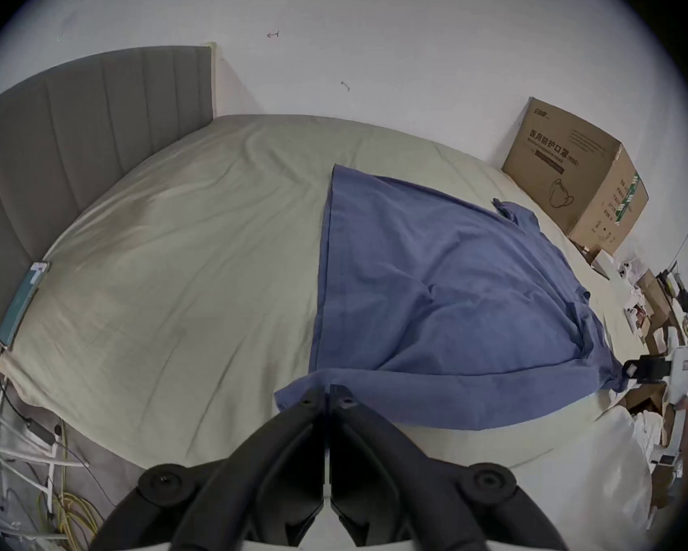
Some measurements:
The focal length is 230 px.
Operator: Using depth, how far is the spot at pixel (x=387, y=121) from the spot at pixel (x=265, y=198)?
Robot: 90.5 cm.
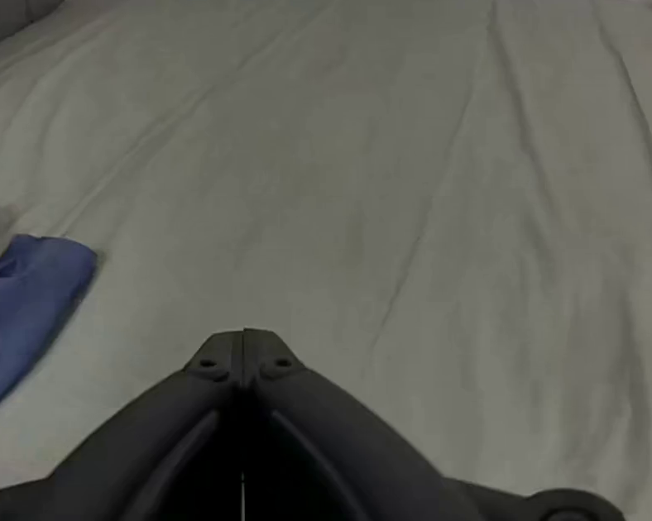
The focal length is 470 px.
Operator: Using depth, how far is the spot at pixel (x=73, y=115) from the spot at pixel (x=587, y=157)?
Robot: 56.3 cm.
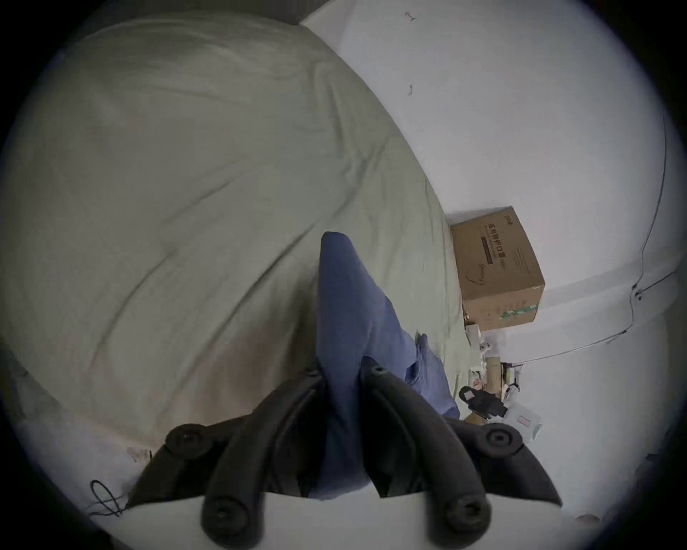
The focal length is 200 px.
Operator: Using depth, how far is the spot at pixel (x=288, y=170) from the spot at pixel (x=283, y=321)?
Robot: 15.0 cm.
